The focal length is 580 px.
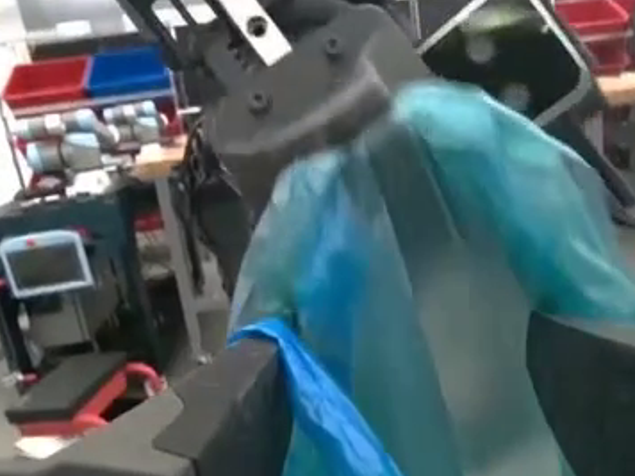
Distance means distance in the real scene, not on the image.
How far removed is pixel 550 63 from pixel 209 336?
8.617 feet

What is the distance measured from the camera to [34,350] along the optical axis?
2.592 meters

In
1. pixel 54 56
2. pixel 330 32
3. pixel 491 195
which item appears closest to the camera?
pixel 491 195

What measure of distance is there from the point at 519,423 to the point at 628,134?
12.589ft

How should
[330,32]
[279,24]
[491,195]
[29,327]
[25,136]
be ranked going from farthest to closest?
[29,327] > [25,136] > [279,24] > [330,32] > [491,195]

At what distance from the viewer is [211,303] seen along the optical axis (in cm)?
259.7

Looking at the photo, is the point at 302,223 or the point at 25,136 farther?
the point at 25,136

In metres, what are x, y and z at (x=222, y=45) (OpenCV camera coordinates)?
(-0.027, -0.056, 0.167)

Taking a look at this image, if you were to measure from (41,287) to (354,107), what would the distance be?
2.440 m

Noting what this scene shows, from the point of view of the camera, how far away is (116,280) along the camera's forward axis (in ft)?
8.860

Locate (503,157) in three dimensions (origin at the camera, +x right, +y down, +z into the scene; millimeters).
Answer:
(30, -13, 92)

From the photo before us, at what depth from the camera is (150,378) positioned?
2207 millimetres

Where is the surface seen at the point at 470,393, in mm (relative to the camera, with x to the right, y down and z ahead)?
(27, 27, 99)

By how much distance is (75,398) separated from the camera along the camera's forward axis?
74.75 inches

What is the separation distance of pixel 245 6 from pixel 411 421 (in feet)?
0.395

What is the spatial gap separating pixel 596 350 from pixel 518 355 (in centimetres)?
1.9

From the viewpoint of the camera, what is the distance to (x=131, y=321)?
2766mm

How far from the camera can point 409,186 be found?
9.6cm

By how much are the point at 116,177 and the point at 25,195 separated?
365 millimetres

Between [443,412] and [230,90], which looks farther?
[230,90]

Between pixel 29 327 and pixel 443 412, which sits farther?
pixel 29 327

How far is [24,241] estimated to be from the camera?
7.359ft

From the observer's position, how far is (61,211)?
228.6 centimetres
